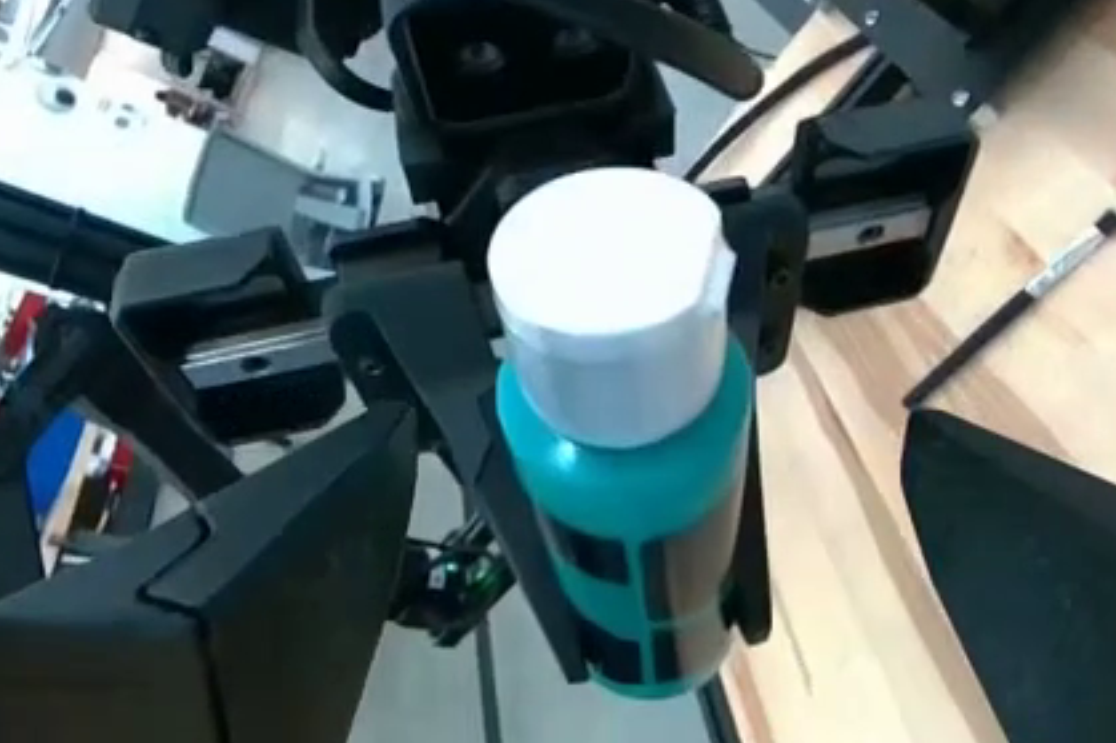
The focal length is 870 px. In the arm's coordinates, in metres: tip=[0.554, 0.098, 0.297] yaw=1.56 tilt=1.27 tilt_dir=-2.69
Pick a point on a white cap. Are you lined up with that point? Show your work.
White cap: at (608, 259)
Spot straight below the gripper: (666, 441)
Offset right in the image ≈ 0.016 m (measured in the arm's xy plane; from this camera angle, the point appears left of the landing spot)
Offset up in the image ≈ 0.009 m
Image right, in the arm's axes = (cos(yaw), sin(yaw)) = (cos(1.56), sin(1.56)) = (0.011, 1.000)
Image up, in the arm's axes = (-sin(yaw), cos(yaw)) = (-1.000, 0.011)
Move = offset right × image right + offset up × image up = 0.016 × (0.011, 1.000) + 0.009 × (-1.000, 0.011) = (-0.009, 0.016) m
Target = tip + move = (0.554, 0.098) + (-0.009, 0.016) = (0.545, 0.114) m
Distance to move = √((-0.009)² + 0.016²) = 0.018 m
Lined up (within 0.02 m)? 0.018 < 0.02, so yes
